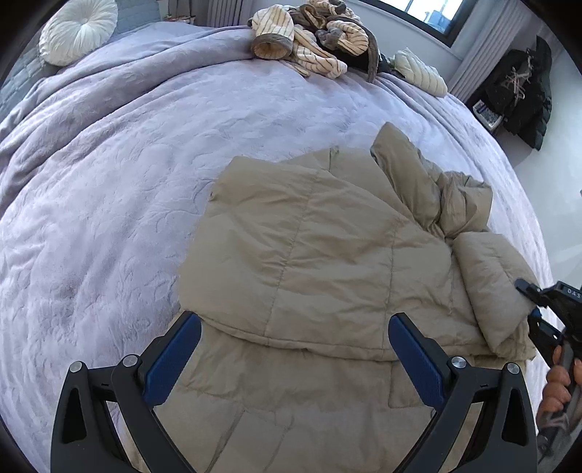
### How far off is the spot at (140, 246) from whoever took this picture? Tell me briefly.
Maybe 0.193 metres.

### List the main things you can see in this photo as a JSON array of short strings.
["lilac bedspread", "olive-tan cloth garment", "round white cushion", "pile of striped and brown fabric", "black and blue gripper fingers", "dark hanging fabric", "part of a hand"]

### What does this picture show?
An olive-tan garment is spread out on a rumpled lilac bedspread, with black and blue grippers around it and more fabric piled at the far side of the bed.

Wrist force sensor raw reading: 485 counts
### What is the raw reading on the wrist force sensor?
485 counts

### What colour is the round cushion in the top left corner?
White

